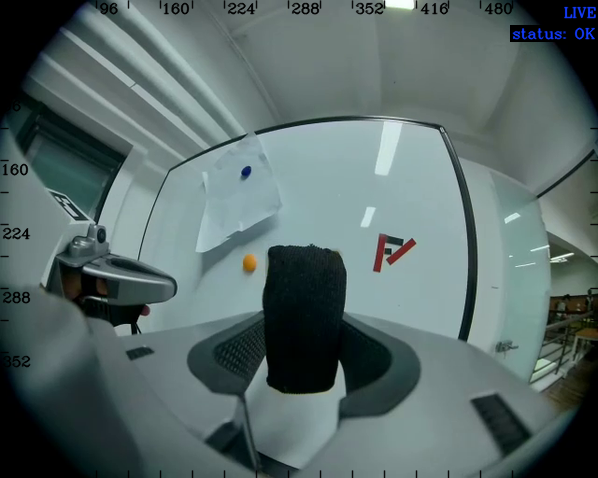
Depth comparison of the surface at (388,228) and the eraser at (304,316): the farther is the surface at (388,228).
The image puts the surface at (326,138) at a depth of 27.6 cm.
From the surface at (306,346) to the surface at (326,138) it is 36.3 cm.
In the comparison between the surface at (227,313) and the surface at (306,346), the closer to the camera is the surface at (306,346).
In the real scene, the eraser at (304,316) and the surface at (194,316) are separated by 34.9 cm, point to point.
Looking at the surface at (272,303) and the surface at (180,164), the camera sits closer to the surface at (272,303).
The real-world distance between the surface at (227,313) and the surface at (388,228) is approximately 32.4 cm.
